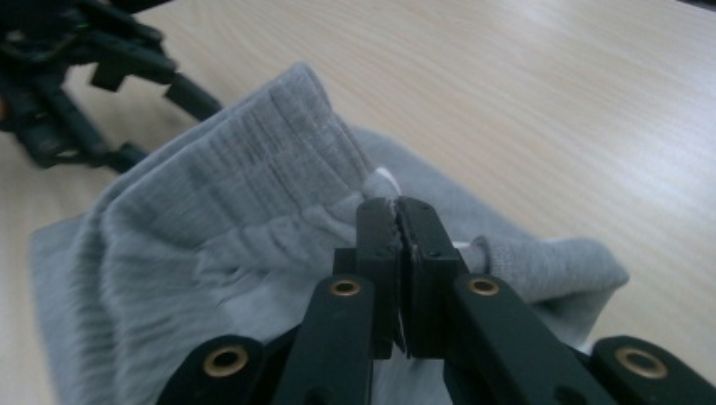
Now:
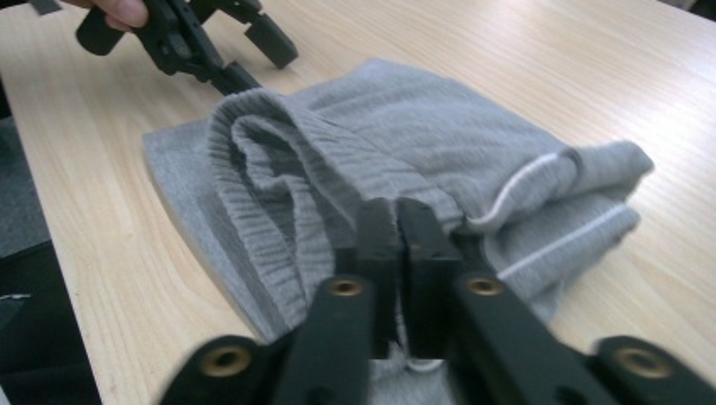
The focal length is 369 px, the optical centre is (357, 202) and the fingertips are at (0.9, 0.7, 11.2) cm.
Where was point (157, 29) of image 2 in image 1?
[16, 125]
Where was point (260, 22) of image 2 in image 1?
[177, 83]
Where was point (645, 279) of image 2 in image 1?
out of view
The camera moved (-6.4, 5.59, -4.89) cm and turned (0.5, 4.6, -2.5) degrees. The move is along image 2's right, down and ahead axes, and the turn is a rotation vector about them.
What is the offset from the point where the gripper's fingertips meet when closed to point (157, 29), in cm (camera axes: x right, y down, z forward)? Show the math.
In image 1: (16, 125)
Lens distortion: small
With the camera's turn undone = (16, 125) rotated by (-0.5, -4.6, 2.5) degrees = (-39, 105)
Disparity in x = -39 − 157 = -196 px
Pixels from centre = -39 − 357 = -396 px
Depth = (focal length × move right − pixels from centre × move ahead) / disparity = (369 × (-6.4) − (-396) × (-4.89)) / (-196) = (-2361.6 − 1936.44) / (-196) = -4298.04 / (-196) = 21.9 cm
Right of the camera ≈ -12.0 cm
Down from the camera ≈ -10.4 cm
Offset = (right, down, depth) − fingertips = (-12.0, -10.4, 21.9) − (0.9, 0.7, 11.2) = (-12.9, -11.1, 10.7) cm
If I closed now, would that point be between the fingertips? no
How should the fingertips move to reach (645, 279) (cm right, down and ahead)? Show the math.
In image 1: out of view, so can't triangulate
Depth by eye ≈ 19.6 cm
Right of the camera ≈ 15.5 cm
Down from the camera ≈ 4.2 cm
Offset = (right, down, depth) − fingertips = (15.5, 4.2, 19.6) − (0.9, 0.7, 11.2) = (14.6, 3.5, 8.4) cm
If I closed now, would that point be between the fingertips? no
